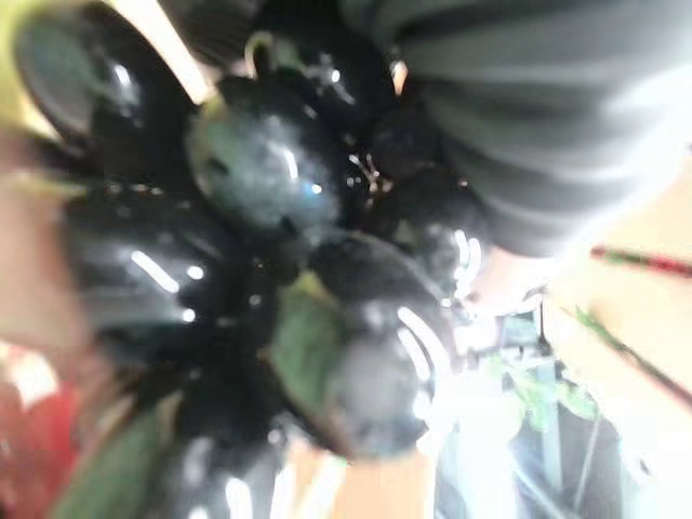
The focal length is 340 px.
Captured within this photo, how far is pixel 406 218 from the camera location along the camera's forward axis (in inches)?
2.61

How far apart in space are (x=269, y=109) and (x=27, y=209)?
4.2 centimetres

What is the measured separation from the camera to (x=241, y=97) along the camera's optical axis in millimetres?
60

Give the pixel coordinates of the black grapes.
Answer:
(271, 216)

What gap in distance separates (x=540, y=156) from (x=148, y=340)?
82 mm

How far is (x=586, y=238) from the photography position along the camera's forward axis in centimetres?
8.9

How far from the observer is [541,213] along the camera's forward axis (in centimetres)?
7.9

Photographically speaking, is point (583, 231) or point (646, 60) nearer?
point (646, 60)

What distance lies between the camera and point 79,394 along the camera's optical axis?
6.4 centimetres

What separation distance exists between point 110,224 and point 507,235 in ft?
0.290

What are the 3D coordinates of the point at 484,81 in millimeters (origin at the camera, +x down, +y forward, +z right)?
(-37, 63, 24)

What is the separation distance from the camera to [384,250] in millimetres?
60

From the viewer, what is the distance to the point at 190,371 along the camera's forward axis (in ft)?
0.197

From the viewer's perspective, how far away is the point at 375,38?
63 millimetres

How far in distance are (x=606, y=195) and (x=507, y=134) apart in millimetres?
28

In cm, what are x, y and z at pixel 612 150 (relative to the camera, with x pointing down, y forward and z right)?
(-2.4, 6.4, 4.9)
